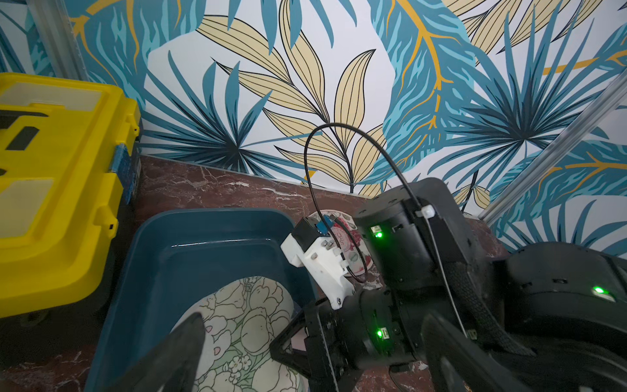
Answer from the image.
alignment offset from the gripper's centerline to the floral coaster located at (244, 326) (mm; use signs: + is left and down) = 101, 220
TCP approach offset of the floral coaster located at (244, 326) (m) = 0.145
